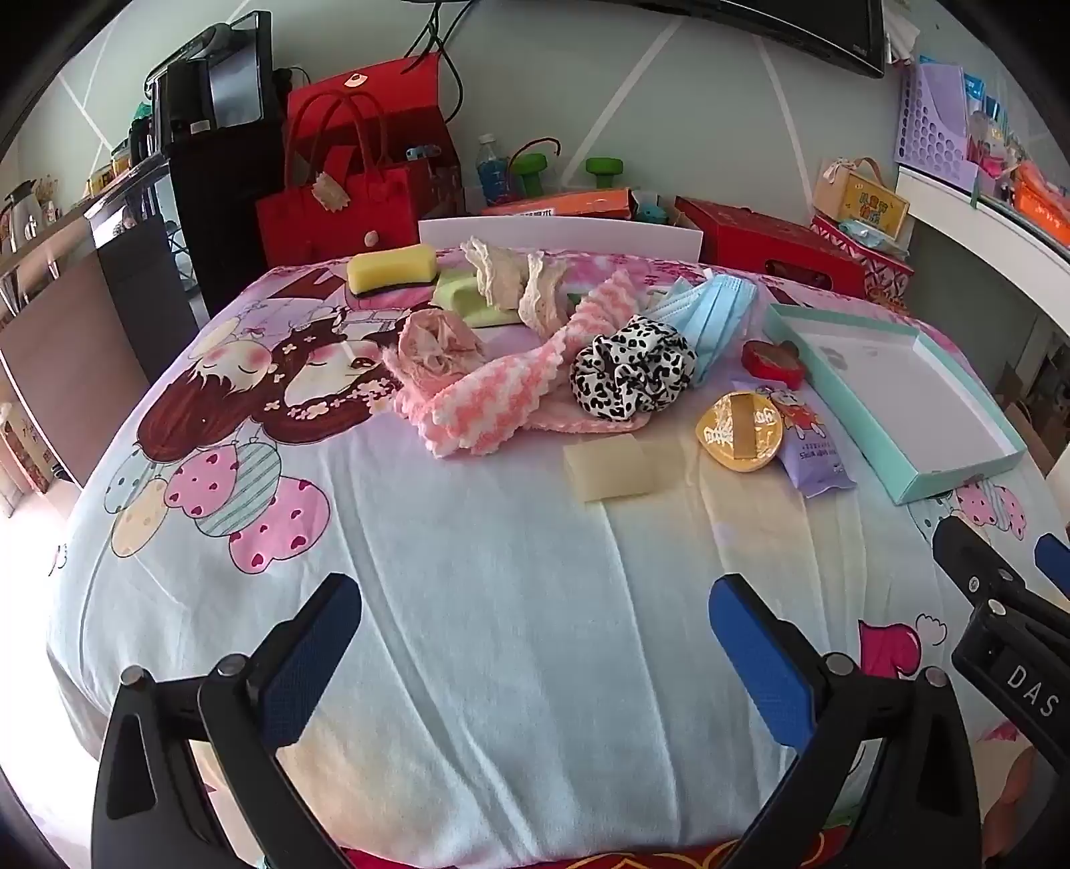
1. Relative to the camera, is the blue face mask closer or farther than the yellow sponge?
Closer.
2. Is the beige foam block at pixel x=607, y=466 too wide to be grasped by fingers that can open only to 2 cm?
Yes.
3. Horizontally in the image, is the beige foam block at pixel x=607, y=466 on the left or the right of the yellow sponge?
Right.
